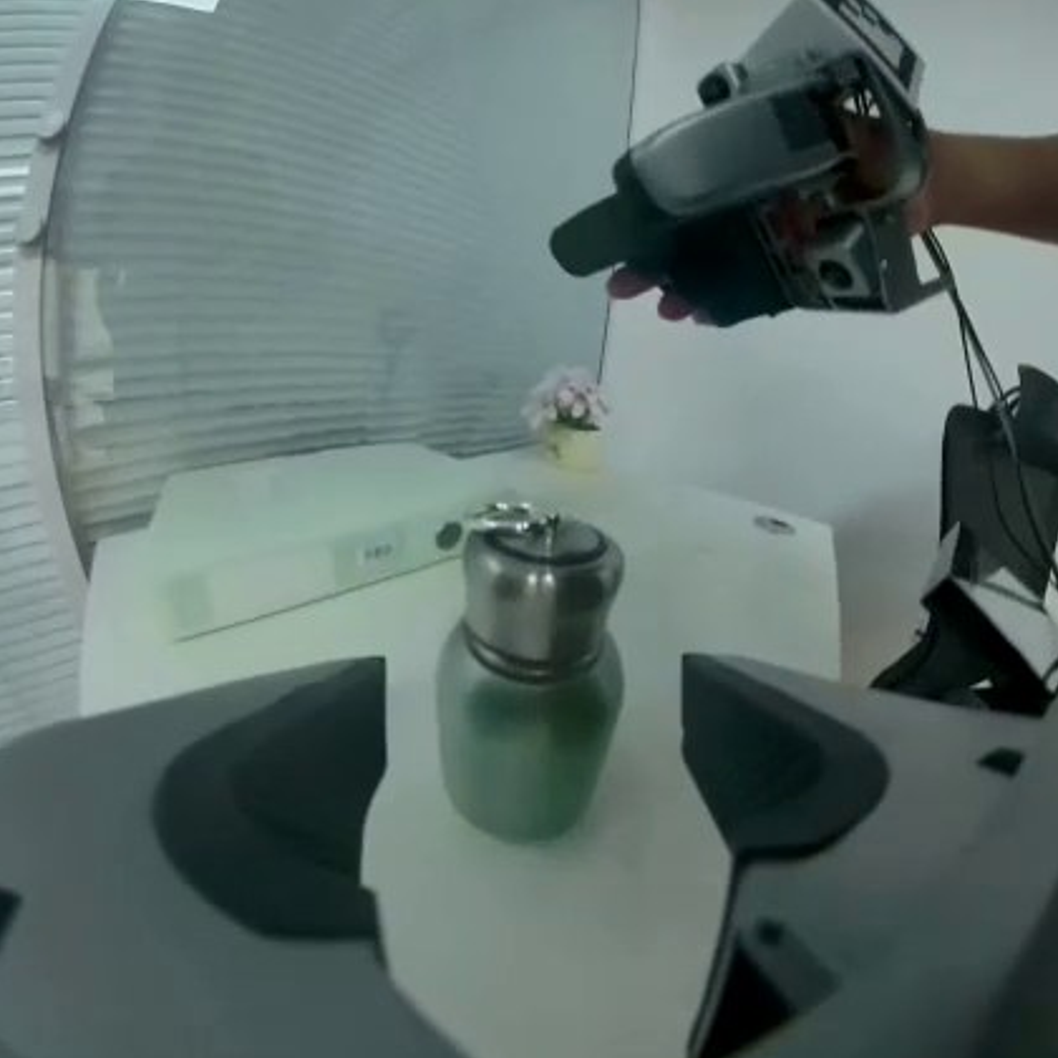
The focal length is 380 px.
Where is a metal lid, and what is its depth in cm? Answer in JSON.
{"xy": [540, 583], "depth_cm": 10.1}
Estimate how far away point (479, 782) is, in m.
0.12
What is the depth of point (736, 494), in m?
0.83
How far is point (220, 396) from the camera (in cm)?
36.3
